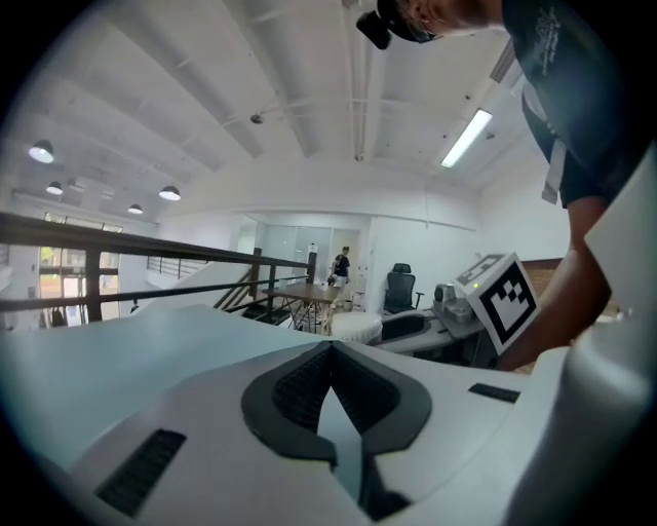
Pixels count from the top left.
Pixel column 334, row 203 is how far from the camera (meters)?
Pixel column 334, row 203 sits about 3.03 metres away.
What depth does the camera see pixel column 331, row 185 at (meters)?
Around 3.05 metres.
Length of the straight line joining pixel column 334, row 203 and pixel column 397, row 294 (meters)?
roughly 2.14 metres
